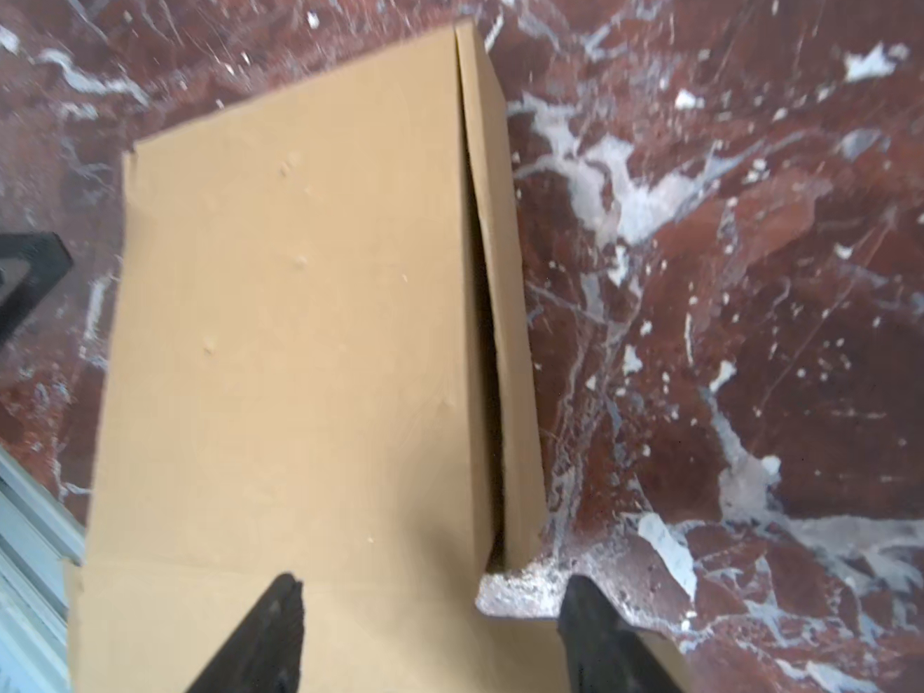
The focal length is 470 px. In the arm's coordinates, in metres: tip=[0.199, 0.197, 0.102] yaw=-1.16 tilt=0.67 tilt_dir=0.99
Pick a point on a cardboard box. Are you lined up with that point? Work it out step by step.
Cardboard box: pixel (319, 429)
Where the gripper would land, going straight down: (483, 537)
Gap right in the picture ≈ -0.052 m
Gap up in the picture ≈ 0.024 m
Picture right, in the arm's axes = (cos(yaw), sin(yaw)) = (cos(-1.16), sin(-1.16)) = (0.399, -0.917)
Picture up, in the arm's axes = (-sin(yaw), cos(yaw)) = (0.917, 0.399)
Move = gap right * picture right + gap up * picture up = -0.052 * (0.399, -0.917) + 0.024 * (0.917, 0.399) = (0.001, 0.057) m
Goal = tip + move = (0.199, 0.197) + (0.001, 0.057) = (0.200, 0.254) m
Length of the move = sqrt(0.001^2 + 0.057^2) = 0.057 m
Lined up (within 0.02 m)? 0.057 >= 0.02, so no
